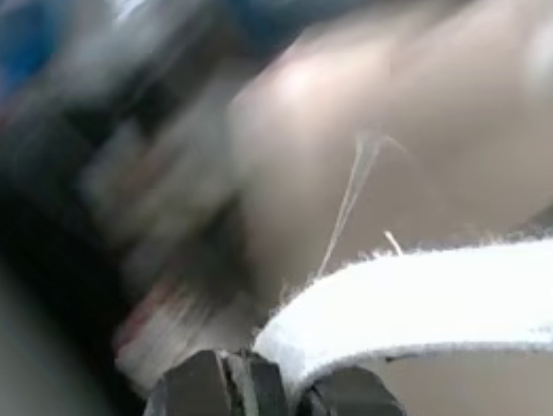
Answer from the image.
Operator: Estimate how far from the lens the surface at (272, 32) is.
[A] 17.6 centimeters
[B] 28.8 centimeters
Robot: [B] 28.8 centimeters
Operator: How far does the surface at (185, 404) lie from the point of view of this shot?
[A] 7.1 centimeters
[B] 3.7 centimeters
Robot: [A] 7.1 centimeters
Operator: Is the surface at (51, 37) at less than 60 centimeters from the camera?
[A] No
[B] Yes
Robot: [B] Yes
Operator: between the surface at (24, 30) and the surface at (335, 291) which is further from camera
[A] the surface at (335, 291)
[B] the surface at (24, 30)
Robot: [B] the surface at (24, 30)
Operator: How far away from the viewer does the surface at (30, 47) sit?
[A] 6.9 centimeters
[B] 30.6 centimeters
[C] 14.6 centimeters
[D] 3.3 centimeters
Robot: [B] 30.6 centimeters
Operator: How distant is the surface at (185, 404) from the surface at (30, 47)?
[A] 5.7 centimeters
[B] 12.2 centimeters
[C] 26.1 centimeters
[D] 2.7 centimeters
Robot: [C] 26.1 centimeters
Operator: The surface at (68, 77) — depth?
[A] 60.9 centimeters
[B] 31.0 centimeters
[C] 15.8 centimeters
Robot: [B] 31.0 centimeters
